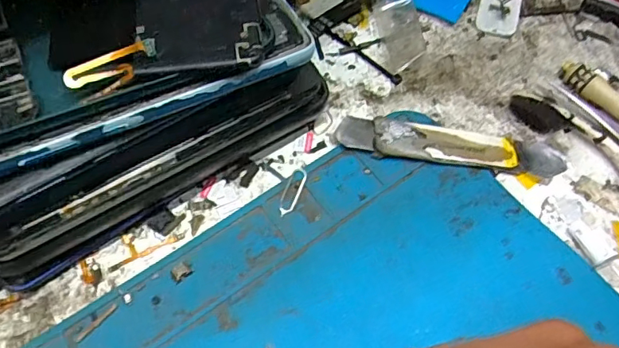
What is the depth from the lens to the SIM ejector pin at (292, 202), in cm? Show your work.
Opposite edges: (302, 168), (281, 216)
True span parallel to the image plane ≈ 2.5 cm
Apparent span = √((302 - 281)² + (216 - 168)²) = 52 px
Focal length ≈ 520 px
Depth = focal length × true span / apparent span = 520 × 2.5 / 52 = 25.0 cm
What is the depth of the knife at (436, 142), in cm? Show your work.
Opposite edges: (335, 129), (568, 167)
True span parallel to the image plane ≈ 12.0 cm
Apparent span = √((568 - 335)² + (167 - 129)²) = 236 px
Depth = focal length × true span / apparent span = 520 × 12.0 / 236 = 26.4 cm
